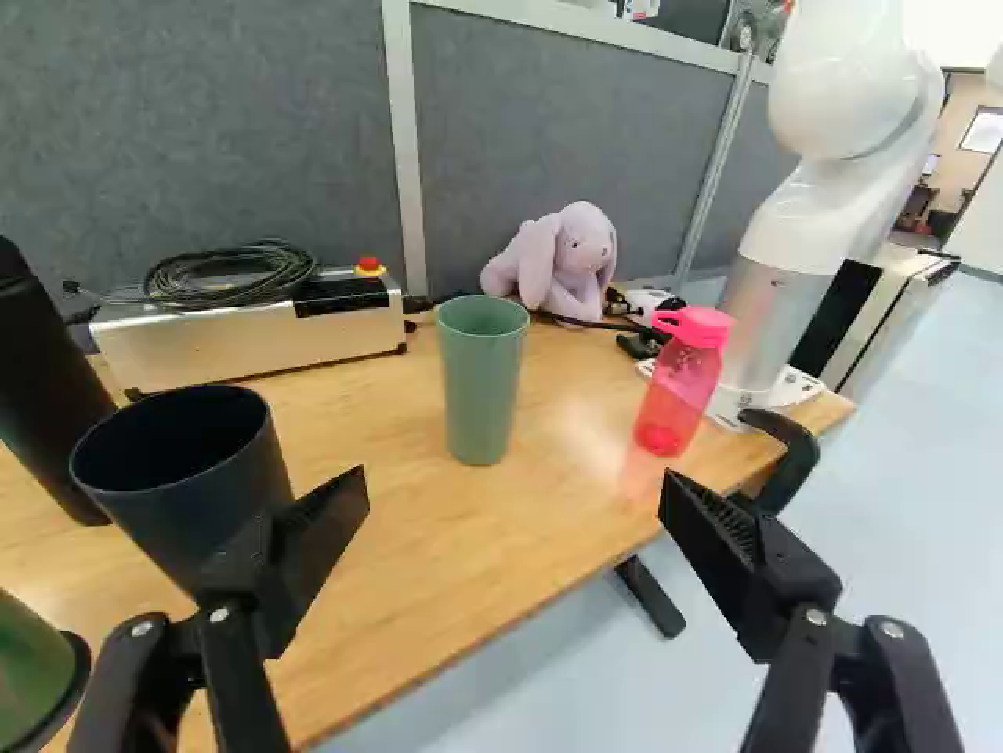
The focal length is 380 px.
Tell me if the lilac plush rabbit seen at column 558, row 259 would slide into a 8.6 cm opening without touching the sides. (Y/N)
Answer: N
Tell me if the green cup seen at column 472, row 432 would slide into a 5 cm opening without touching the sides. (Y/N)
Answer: N
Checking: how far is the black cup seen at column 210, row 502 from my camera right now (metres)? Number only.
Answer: 0.181
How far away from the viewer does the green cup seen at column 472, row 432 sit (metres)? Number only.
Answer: 0.379
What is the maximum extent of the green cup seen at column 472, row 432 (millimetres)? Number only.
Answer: 176
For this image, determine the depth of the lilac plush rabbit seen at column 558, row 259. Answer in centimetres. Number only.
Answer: 64.3
